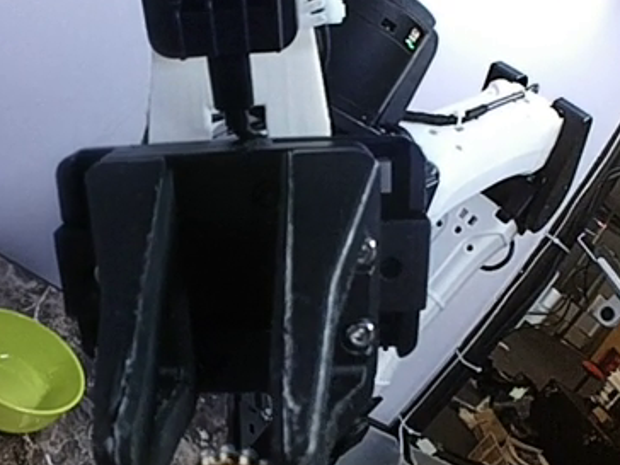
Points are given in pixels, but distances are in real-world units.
[request] what is distance between the point at <164, 174> and the point at <411, 334>
No need to be exact.
[reply] 9 centimetres
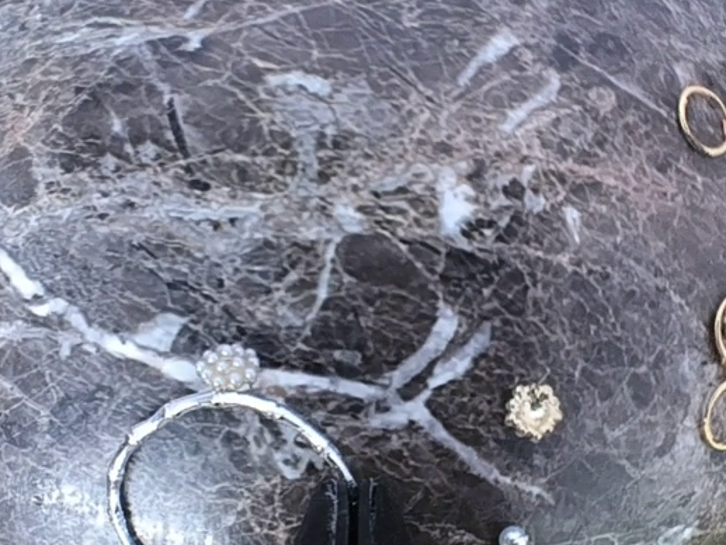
[request] what is distance between the point at <239, 524> and the point at <294, 69>
No need to be exact.
[reply] 11 centimetres
